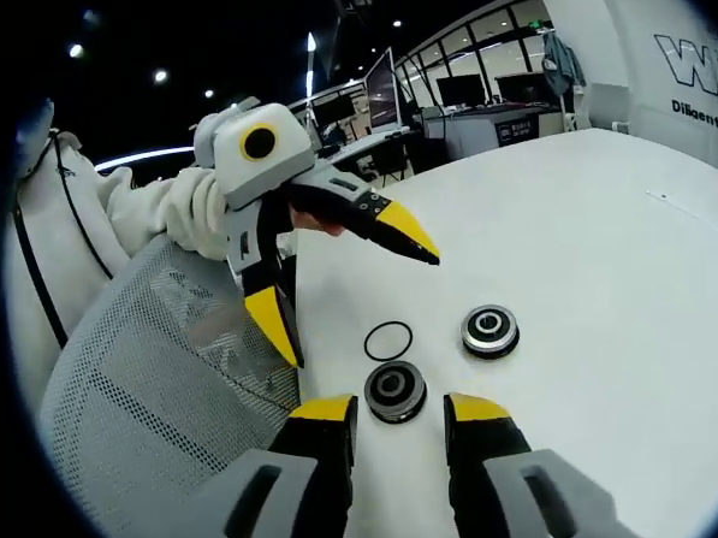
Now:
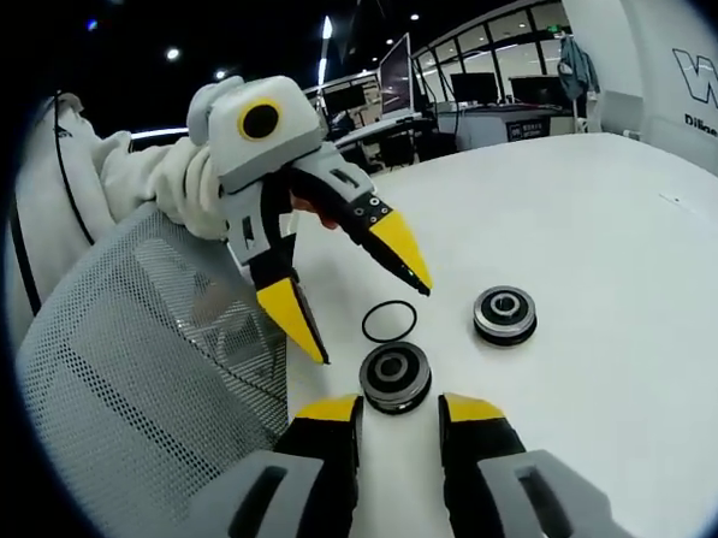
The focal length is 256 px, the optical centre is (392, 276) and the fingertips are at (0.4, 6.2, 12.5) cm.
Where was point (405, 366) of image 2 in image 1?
[403, 382]
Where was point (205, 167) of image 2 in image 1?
[210, 193]
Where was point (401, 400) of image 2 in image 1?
[401, 411]
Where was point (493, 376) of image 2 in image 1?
[484, 385]
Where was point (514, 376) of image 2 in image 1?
[503, 384]
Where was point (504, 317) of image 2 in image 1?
[488, 334]
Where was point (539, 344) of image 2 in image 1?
[522, 355]
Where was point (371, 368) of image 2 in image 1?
[373, 386]
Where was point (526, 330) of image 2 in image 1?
[509, 344]
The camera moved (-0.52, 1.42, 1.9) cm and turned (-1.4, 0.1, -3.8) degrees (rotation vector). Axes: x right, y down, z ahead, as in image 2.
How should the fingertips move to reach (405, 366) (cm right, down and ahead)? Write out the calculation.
Match in image 1: (403, 382)
Lens distortion: small
Without the rotation = (403, 382) rotated by (1.4, -0.1, 3.8) degrees = (396, 375)
Shift in x = 396 - 405 = -9 px, too small to triangulate
Estimated depth ≈ 13.8 cm
Right of the camera ≈ 0.7 cm
Down from the camera ≈ 5.1 cm
Offset = (right, down, depth) - fingertips = (0.7, 5.1, 13.8) - (0.4, 6.2, 12.5) = (0.3, -1.1, 1.3) cm
Between the fingers? maybe
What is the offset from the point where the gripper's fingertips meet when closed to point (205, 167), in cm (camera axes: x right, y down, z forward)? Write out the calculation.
Match in image 1: (210, 193)
Lens distortion: too large to triangulate
Estimated depth ≈ 18.0 cm
Right of the camera ≈ -18.1 cm
Down from the camera ≈ -10.5 cm
Offset = (right, down, depth) - fingertips = (-18.1, -10.5, 18.0) - (0.4, 6.2, 12.5) = (-18.5, -16.7, 5.5) cm
Between the fingers? no
